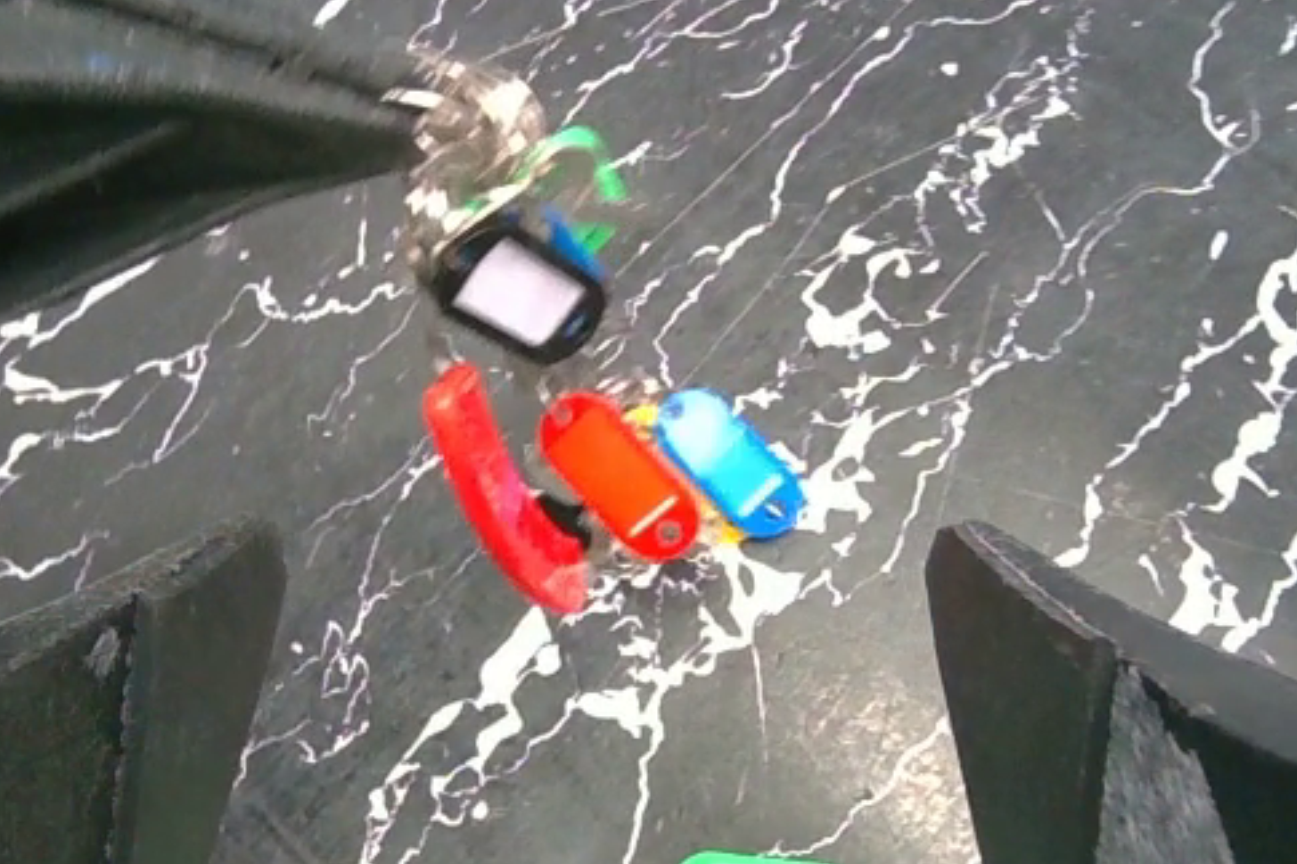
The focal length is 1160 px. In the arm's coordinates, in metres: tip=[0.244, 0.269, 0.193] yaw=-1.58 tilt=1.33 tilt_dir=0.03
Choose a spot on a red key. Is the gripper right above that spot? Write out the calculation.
Red key: at (637, 498)
Going straight down, the gripper lands at: (721, 758)
Error right in the picture ≈ -0.016 m
Error up in the picture ≈ 0.057 m
Picture right, in the arm's axes = (cos(yaw), sin(yaw)) = (cos(-1.58), sin(-1.58)) = (-0.009, -1.000)
Picture up, in the arm's axes = (-sin(yaw), cos(yaw)) = (1.000, -0.009)
Move = error right × picture right + error up × picture up = -0.016 × (-0.009, -1.000) + 0.057 × (1.000, -0.009) = (0.057, 0.015) m
New position = tip + move = (0.244, 0.269) + (0.057, 0.015) = (0.301, 0.284) m
Distance to move = √(0.057² + 0.015²) = 0.059 m
Lined up (within 0.02 m)? 0.059 ≥ 0.02, so no
